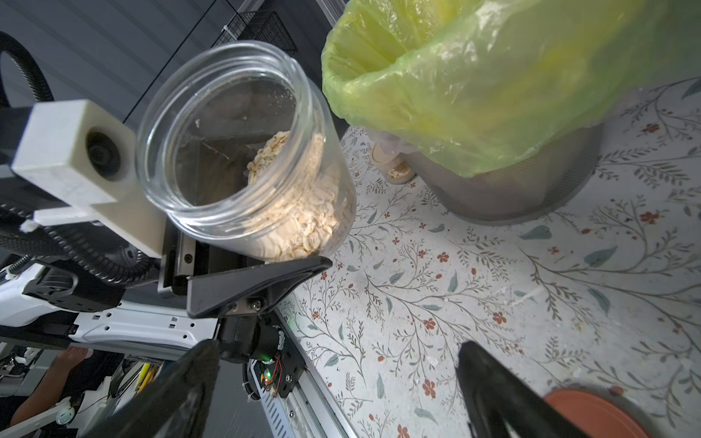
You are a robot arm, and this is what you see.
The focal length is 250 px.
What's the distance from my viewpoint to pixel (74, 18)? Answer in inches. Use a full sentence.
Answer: Pixel (74, 18) sits 17.9 inches from the camera.
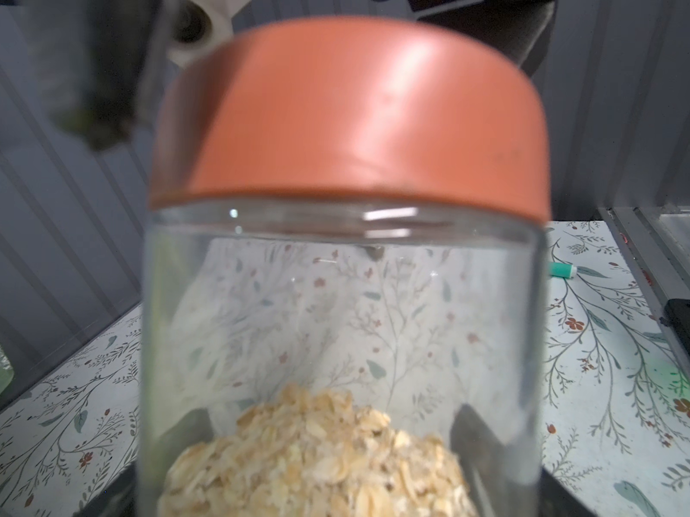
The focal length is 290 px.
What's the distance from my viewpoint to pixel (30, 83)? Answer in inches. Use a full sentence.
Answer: Pixel (30, 83) sits 15.4 inches from the camera.
